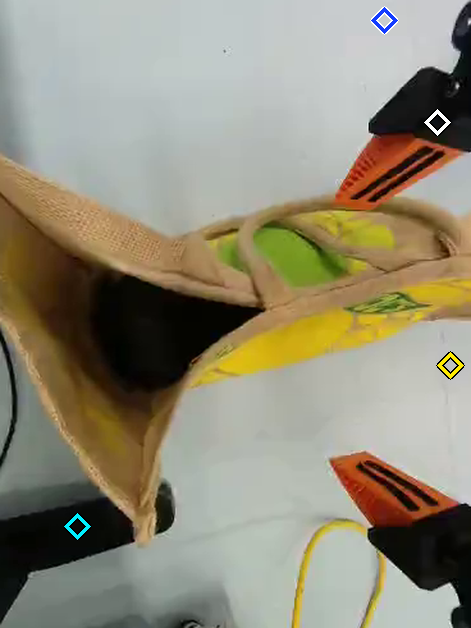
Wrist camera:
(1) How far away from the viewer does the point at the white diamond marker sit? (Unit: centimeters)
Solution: About 10.6 cm.
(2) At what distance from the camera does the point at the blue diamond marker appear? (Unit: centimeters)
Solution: About 44.5 cm.
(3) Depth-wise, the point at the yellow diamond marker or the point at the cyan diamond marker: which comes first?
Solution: The point at the cyan diamond marker.
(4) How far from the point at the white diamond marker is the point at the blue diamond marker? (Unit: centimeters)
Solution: About 52.4 cm.
